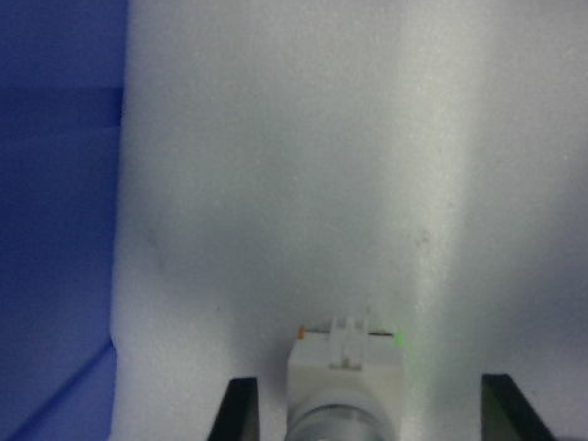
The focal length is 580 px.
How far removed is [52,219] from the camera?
166mm

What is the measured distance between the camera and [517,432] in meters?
0.12

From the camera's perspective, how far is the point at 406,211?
0.646 ft

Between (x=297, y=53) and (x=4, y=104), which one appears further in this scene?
(x=297, y=53)

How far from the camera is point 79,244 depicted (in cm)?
18.3

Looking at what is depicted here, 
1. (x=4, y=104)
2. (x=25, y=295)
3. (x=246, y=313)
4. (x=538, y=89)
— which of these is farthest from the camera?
(x=246, y=313)

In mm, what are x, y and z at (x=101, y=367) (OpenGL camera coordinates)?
(-67, -51, -209)

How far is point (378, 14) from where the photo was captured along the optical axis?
18.3cm

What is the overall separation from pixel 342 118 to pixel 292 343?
83 millimetres

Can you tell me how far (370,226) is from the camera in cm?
19.9

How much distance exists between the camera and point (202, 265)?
0.688ft

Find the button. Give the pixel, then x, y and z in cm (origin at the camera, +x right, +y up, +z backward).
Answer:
[338,430], at (1.2, -5.6, -15.8)

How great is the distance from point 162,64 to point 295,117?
0.157 feet

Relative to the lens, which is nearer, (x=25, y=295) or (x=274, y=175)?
(x=25, y=295)

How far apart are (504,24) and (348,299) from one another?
0.347 ft

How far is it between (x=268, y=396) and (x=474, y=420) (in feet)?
0.25

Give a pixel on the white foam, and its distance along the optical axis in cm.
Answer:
(424, 165), 19.2 cm

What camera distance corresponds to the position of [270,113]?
0.19 meters

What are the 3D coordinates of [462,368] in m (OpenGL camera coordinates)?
(0.060, -0.053, -0.208)
